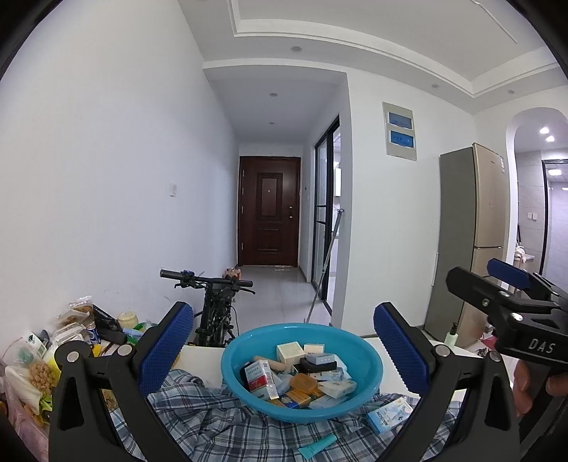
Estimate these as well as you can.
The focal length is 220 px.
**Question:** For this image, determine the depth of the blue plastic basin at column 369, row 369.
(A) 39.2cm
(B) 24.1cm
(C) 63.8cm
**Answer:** A

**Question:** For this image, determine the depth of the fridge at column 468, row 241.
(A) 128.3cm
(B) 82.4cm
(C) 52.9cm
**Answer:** A

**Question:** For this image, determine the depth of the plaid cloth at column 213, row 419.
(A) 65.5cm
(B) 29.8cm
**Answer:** B

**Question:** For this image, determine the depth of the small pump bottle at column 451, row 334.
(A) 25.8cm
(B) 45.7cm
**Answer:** B

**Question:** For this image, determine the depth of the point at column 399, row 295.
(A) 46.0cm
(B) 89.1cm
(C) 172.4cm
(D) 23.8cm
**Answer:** C

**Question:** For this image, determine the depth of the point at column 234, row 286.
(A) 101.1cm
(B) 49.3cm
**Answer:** A

